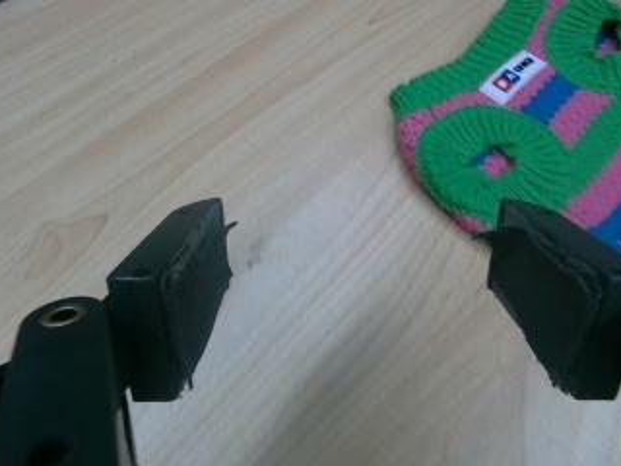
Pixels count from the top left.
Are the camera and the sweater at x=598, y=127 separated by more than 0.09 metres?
Yes.
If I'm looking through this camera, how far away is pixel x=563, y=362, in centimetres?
About 7.7 centimetres from the camera.
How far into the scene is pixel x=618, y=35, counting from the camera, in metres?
The camera is 0.211 metres from pixel x=618, y=35.
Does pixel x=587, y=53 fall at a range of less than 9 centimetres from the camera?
No.
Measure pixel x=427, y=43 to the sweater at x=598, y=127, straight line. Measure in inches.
~3.8 inches
